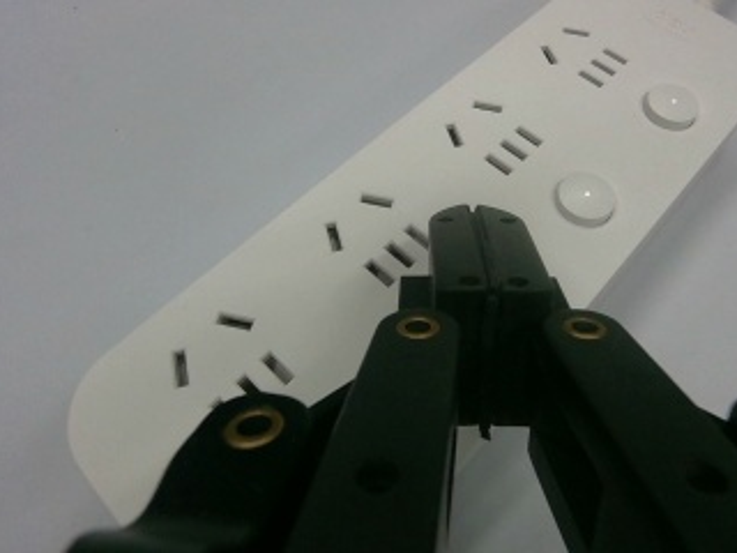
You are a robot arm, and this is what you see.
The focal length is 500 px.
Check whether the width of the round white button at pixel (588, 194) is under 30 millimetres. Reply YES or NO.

YES

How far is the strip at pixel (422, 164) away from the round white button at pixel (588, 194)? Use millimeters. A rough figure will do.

Close to 42 millimetres.

